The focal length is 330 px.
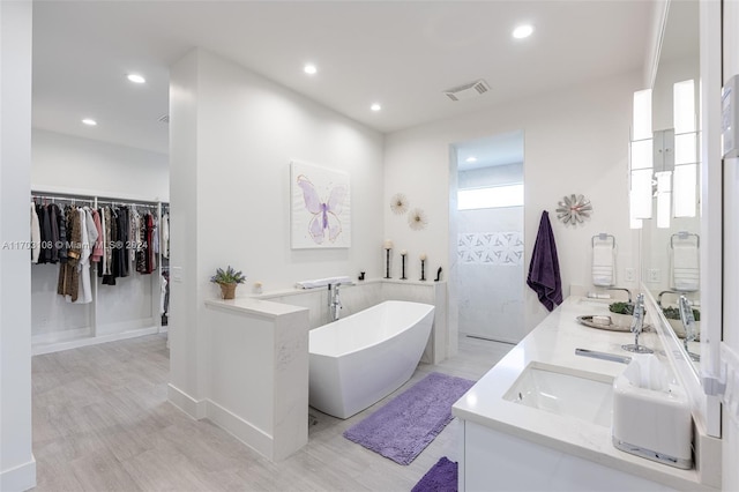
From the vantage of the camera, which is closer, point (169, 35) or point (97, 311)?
point (169, 35)

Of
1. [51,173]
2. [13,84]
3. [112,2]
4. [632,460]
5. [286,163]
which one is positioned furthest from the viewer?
[51,173]

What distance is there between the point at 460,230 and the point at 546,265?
2250mm

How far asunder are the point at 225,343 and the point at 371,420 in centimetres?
121

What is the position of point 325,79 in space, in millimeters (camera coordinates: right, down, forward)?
(-401, -1507, 3023)

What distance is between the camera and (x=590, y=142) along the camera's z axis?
10.2ft

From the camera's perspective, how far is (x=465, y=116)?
3824 millimetres

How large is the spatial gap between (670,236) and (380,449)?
6.34 feet

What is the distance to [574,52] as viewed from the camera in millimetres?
2621

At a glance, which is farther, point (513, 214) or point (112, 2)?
point (513, 214)

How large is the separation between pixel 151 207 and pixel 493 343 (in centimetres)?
546

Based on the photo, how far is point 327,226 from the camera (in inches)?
141

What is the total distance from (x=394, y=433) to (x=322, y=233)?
199 cm

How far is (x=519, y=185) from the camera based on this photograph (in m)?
4.95

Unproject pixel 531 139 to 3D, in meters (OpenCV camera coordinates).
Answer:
(1.66, -1.09, 3.43)

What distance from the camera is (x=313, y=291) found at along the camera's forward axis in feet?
10.9

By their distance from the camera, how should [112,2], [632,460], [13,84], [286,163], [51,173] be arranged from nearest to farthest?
1. [632,460]
2. [13,84]
3. [112,2]
4. [286,163]
5. [51,173]

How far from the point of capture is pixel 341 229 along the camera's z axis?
3764mm

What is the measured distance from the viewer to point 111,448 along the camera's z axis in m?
2.16

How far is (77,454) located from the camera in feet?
6.90

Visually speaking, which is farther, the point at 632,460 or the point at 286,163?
the point at 286,163

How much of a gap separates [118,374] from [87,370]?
445 mm

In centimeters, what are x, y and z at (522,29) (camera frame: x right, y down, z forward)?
(107, -151, 234)
